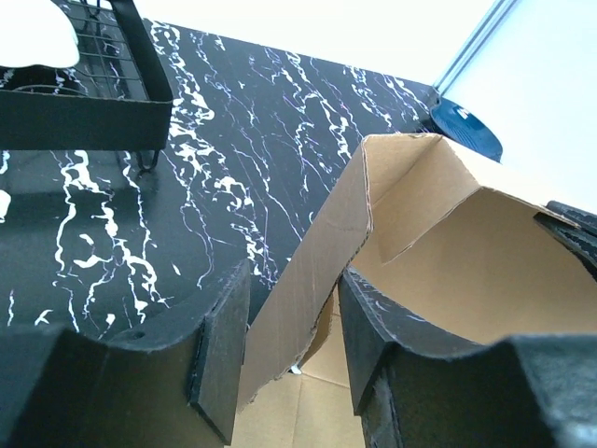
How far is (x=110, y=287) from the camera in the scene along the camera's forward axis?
0.839 ft

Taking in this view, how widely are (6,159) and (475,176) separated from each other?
33.6 centimetres

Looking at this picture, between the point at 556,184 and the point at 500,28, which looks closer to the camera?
the point at 556,184

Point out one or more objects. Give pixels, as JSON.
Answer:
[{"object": "cardboard wall", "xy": [317, 253]}]

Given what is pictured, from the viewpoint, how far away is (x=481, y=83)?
0.791m

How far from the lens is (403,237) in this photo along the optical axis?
0.589 feet

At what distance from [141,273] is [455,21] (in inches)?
31.37

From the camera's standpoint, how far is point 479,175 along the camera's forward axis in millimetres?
163

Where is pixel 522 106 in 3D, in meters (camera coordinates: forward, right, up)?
(0.721, 0.446, 0.241)

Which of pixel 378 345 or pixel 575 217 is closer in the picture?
pixel 378 345

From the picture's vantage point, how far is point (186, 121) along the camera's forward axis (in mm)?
400

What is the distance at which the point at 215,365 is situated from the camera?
0.083 m

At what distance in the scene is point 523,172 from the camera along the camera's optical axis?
2.379 feet

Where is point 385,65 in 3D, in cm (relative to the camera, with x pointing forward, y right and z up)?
(77.2, 18.3, 34.5)

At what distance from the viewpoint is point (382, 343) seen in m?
0.069

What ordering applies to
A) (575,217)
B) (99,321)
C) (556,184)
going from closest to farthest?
1. (575,217)
2. (99,321)
3. (556,184)

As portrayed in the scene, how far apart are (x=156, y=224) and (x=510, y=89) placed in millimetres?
759

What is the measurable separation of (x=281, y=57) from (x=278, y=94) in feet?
0.395
